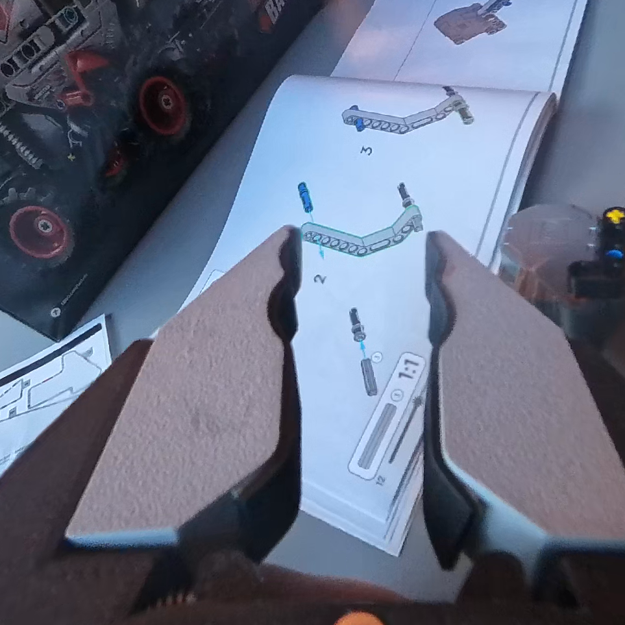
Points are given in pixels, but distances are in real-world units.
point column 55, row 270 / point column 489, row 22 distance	25.3cm
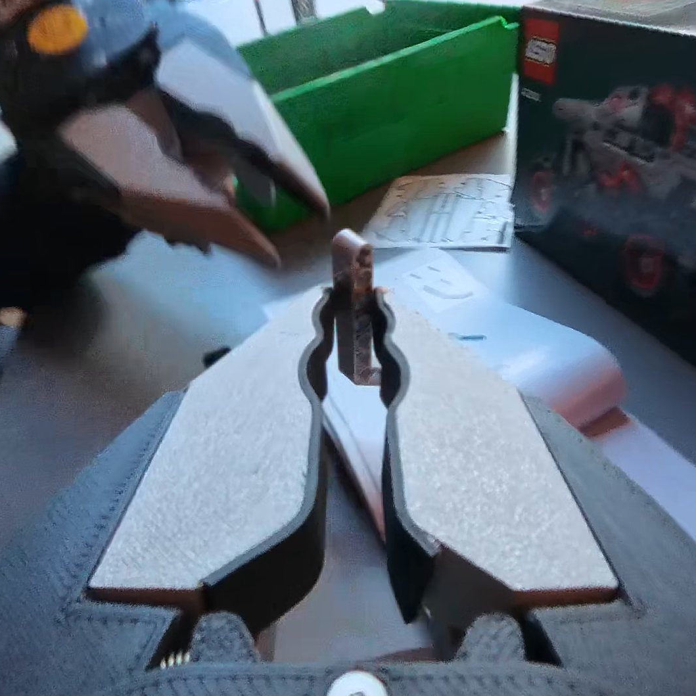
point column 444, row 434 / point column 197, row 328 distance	29.5cm
